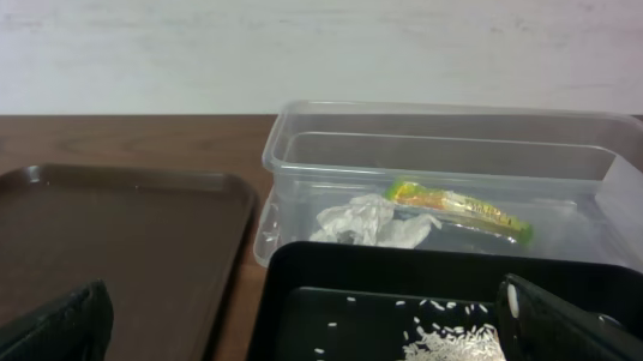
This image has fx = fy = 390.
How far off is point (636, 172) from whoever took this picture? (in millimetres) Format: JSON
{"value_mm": 344}
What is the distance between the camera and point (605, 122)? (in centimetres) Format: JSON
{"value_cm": 36.5}
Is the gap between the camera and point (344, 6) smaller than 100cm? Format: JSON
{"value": true}
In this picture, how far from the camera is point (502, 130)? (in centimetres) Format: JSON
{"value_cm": 37.8}
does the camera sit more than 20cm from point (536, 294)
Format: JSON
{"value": false}
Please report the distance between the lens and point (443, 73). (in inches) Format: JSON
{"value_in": 23.3}
